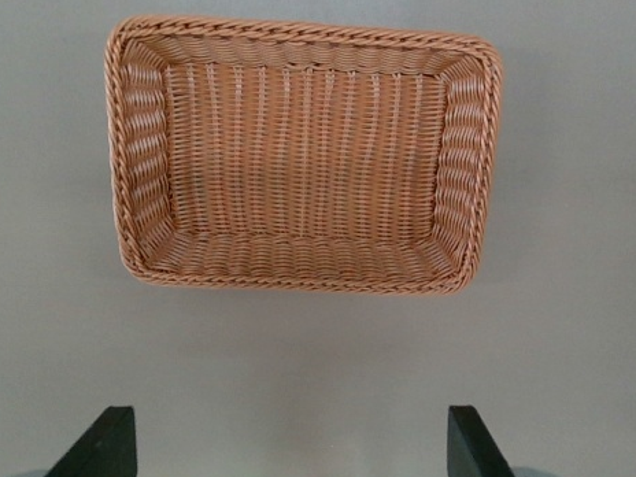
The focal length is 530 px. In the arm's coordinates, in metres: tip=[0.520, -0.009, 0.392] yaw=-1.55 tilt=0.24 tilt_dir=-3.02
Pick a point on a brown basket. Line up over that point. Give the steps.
Brown basket: at (289, 155)
Where the gripper would land: (305, 154)
Error right in the picture ~ -0.016 m
Error up in the picture ~ -0.002 m
Picture right, in the arm's axes = (cos(yaw), sin(yaw)) = (cos(-1.55), sin(-1.55)) = (0.021, -1.000)
Picture up, in the arm's axes = (-sin(yaw), cos(yaw)) = (1.000, 0.021)
Move = error right * picture right + error up * picture up = -0.016 * (0.021, -1.000) + (-0.002) * (1.000, 0.021) = (-0.002, 0.016) m
Target = tip + move = (0.520, -0.009) + (-0.002, 0.016) = (0.518, 0.007) m
Distance to move = sqrt((-0.002)**2 + 0.016**2) = 0.016 m
Lined up already (within 0.02 m)? 0.016 < 0.02, so yes
